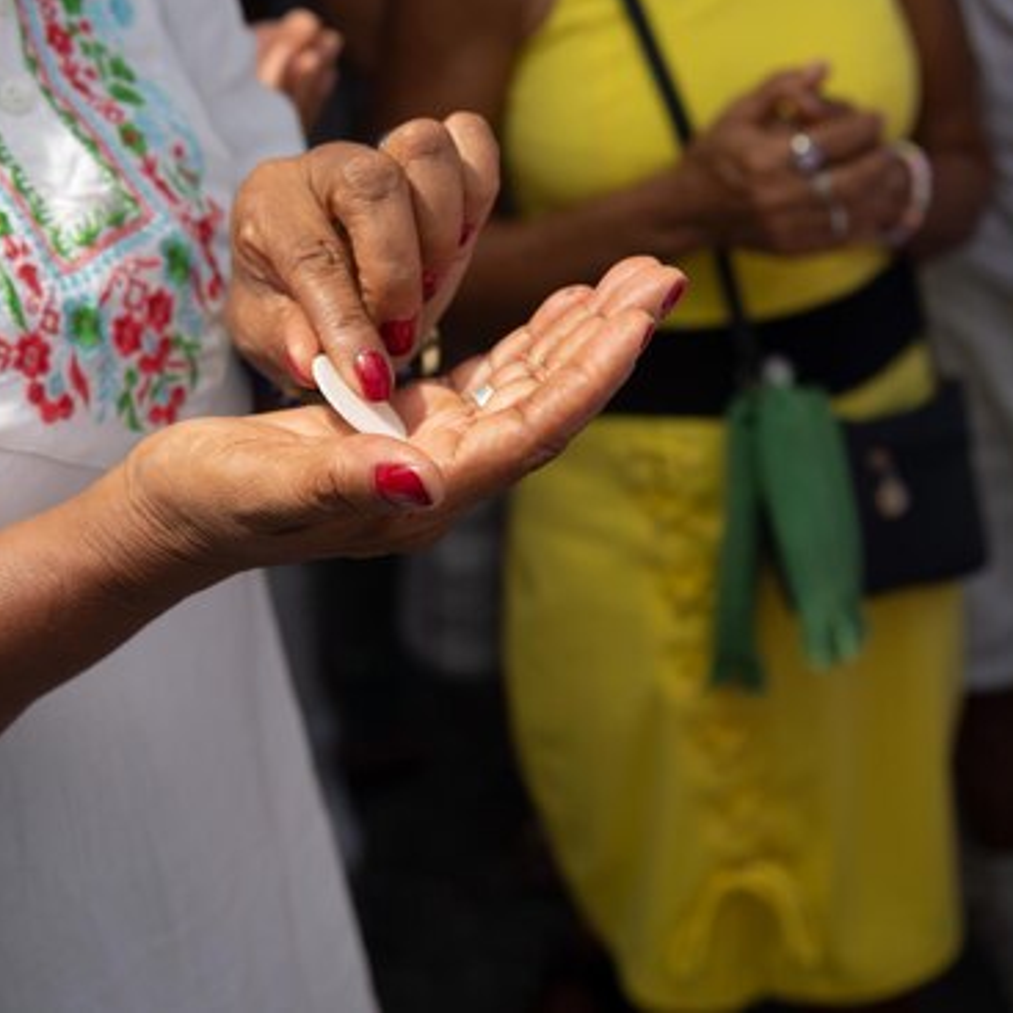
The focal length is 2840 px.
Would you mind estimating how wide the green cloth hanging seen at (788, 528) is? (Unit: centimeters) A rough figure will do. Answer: 7
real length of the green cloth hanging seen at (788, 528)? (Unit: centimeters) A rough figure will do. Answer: 17
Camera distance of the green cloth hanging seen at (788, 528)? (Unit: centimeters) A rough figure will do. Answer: 148
